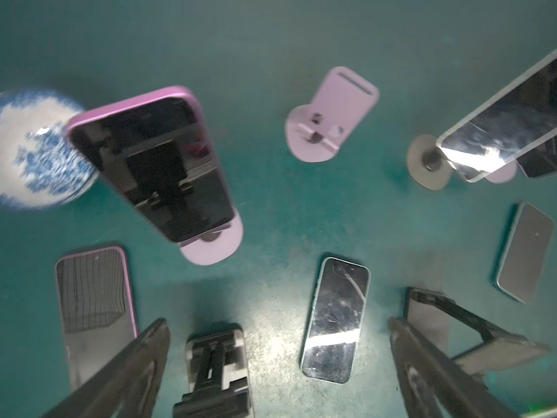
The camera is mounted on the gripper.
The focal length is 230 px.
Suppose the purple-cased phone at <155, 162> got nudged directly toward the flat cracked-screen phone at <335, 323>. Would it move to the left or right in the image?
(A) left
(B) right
(B)
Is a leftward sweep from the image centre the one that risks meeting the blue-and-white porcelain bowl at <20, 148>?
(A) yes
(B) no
(A)
